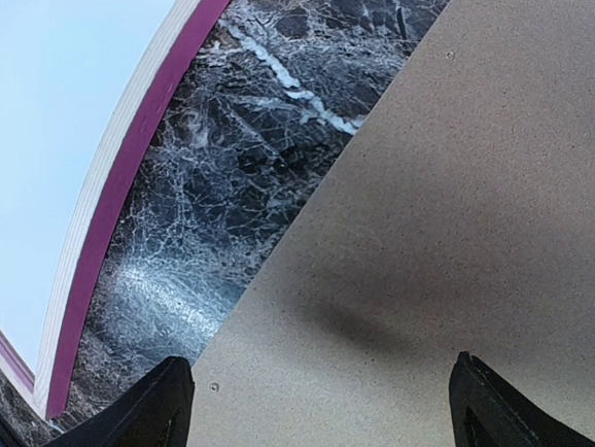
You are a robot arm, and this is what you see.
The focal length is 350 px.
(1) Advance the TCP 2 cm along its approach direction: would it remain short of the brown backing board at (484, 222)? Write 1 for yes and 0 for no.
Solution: 1
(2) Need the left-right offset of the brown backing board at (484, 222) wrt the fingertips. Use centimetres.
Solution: 6.3 right
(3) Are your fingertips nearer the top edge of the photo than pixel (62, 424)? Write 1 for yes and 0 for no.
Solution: 1
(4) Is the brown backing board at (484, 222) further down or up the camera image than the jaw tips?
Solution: up
